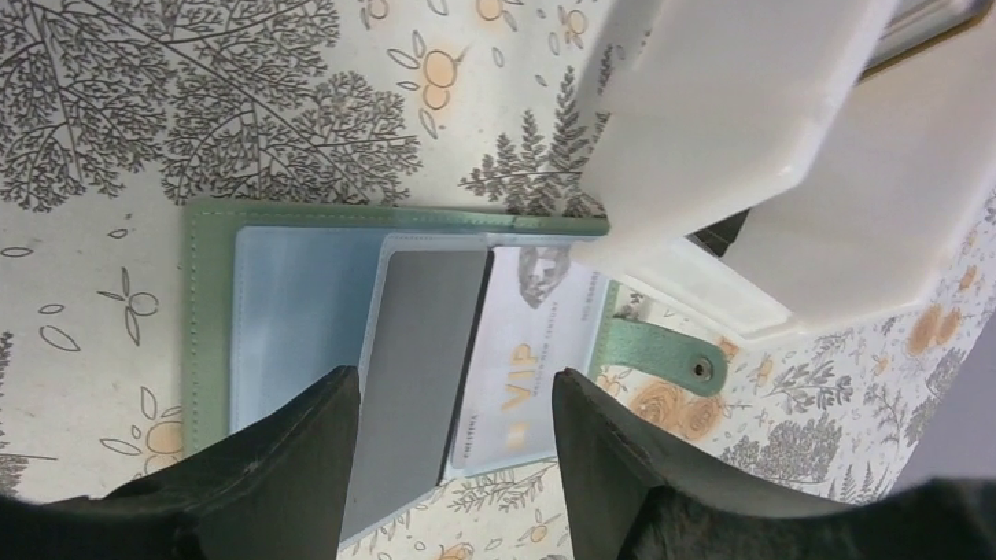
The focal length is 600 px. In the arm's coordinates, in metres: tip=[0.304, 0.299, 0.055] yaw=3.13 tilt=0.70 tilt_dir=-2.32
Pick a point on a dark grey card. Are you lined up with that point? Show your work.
Dark grey card: pixel (434, 279)
Spot straight below the gripper: (388, 325)
Error right in the picture: about 0.016 m
Error up in the picture: about 0.012 m
Picture right, in the arm's axes = (cos(yaw), sin(yaw)) = (cos(3.13), sin(3.13)) = (-1.000, 0.012)
Picture up, in the arm's axes = (-sin(yaw), cos(yaw)) = (-0.012, -1.000)
Move = error right * picture right + error up * picture up = 0.016 * (-1.000, 0.012) + 0.012 * (-0.012, -1.000) = (-0.016, -0.012) m
New position = tip + move = (0.304, 0.299) + (-0.016, -0.012) = (0.288, 0.287) m
Distance to move = sqrt((-0.016)^2 + (-0.012)^2) = 0.02000 m
Lined up (within 0.02 m)? 0.02000 >= 0.02, so no
